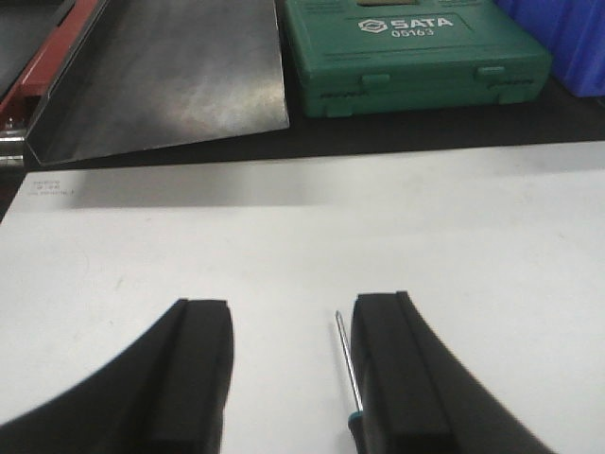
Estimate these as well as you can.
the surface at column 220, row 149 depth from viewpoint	64.3 cm
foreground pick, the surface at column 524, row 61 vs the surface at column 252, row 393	The surface at column 252, row 393
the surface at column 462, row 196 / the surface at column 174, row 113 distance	38.1 cm
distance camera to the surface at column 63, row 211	56.7 cm
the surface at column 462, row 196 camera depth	58.6 cm
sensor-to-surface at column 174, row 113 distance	60.4 cm
